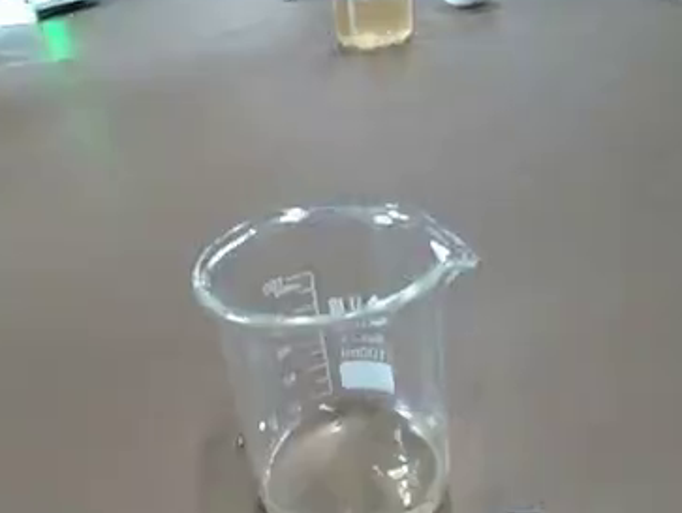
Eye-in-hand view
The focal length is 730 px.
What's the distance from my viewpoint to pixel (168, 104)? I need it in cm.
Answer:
56.8
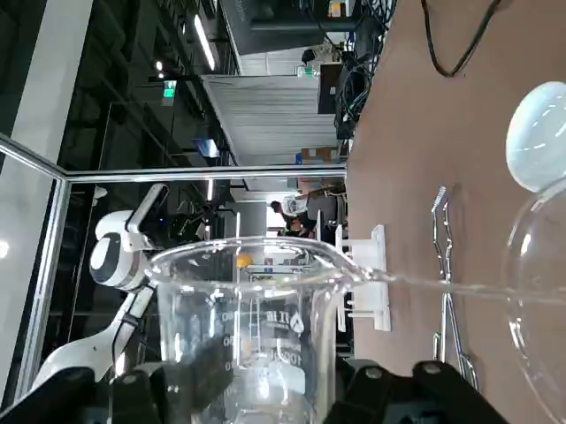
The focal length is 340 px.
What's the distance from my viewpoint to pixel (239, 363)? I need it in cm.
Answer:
9.7
